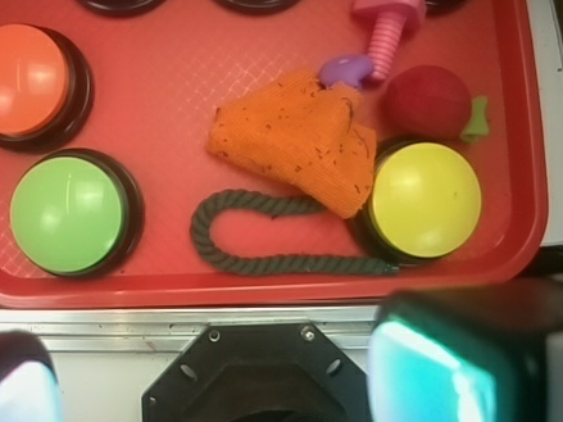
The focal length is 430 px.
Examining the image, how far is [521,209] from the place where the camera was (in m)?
0.312

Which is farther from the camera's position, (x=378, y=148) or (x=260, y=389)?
(x=378, y=148)

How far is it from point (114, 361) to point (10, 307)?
0.259 feet

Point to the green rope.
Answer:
[268,266]

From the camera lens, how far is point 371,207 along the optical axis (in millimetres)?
272

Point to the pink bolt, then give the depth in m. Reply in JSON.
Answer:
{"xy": [387, 25], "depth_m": 0.283}

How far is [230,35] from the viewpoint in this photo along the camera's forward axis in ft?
0.955

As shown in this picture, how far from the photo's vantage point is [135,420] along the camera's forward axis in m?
0.273

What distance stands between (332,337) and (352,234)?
71mm

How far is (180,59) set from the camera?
0.286m

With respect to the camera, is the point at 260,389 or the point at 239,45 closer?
the point at 260,389

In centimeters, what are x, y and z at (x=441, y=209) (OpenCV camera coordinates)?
(9.8, -0.1, 27.1)

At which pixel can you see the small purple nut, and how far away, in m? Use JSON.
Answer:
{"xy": [343, 68], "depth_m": 0.274}

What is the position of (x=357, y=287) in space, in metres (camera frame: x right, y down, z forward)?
(0.050, 0.051, 0.288)

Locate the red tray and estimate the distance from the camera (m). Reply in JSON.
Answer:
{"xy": [168, 244], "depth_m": 0.281}

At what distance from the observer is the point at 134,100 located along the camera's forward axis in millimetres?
280

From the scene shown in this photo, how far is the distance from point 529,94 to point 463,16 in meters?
0.074

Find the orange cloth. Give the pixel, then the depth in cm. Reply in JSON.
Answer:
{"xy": [293, 140], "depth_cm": 25.3}

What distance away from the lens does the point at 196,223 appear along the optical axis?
281 mm

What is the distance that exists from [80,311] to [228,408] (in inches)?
4.86

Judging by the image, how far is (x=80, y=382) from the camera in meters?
0.268
